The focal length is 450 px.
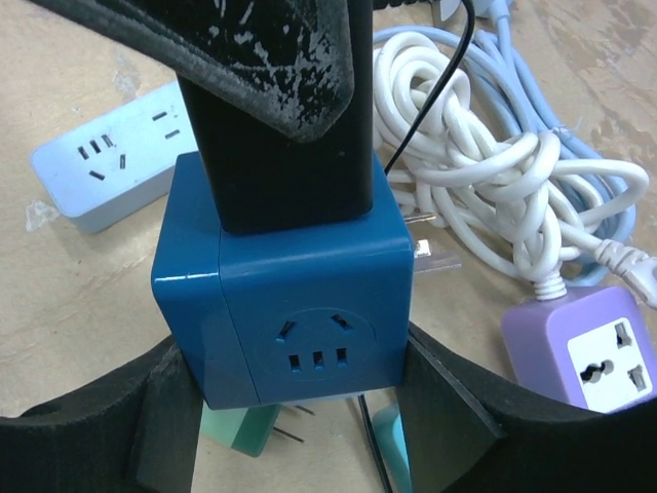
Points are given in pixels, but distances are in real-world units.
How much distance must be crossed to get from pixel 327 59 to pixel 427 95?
0.487 feet

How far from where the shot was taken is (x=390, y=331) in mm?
113

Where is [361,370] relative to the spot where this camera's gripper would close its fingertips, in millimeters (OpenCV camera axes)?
(18, 5, -26)

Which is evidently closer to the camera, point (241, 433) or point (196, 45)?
point (196, 45)

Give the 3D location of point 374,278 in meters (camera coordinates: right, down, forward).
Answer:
(0.010, 0.007, 0.101)

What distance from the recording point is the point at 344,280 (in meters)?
0.100

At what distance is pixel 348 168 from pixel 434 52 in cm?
14.4

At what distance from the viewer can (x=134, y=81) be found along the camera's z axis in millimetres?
260

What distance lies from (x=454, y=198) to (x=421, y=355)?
15.0 cm

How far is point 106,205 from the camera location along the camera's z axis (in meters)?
0.209

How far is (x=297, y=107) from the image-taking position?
7.0cm

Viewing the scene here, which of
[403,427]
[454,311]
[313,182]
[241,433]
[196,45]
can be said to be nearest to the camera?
[196,45]

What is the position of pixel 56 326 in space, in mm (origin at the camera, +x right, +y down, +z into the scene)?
(-132, 39, 208)

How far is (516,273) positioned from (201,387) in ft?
0.576

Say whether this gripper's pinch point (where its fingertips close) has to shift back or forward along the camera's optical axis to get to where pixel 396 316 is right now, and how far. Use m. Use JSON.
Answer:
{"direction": "back", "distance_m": 0.038}

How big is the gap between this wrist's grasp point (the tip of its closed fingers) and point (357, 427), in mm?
95

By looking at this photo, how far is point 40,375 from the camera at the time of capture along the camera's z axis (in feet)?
0.656

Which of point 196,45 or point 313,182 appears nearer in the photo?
point 196,45

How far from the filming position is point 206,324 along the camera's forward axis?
0.102 meters

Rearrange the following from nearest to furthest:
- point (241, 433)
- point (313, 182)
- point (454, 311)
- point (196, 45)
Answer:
1. point (196, 45)
2. point (313, 182)
3. point (241, 433)
4. point (454, 311)

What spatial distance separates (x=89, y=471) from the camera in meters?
0.062

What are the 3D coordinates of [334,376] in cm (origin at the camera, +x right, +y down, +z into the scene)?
(0.1, 3.6, 12.2)

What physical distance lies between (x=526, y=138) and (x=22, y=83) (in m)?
0.268

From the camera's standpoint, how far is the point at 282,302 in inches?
3.98

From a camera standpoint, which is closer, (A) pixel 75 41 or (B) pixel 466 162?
(B) pixel 466 162

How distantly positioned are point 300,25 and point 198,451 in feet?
0.643

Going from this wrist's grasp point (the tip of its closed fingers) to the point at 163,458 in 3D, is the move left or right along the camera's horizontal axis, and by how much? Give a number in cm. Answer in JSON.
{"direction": "left", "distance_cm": 2.7}
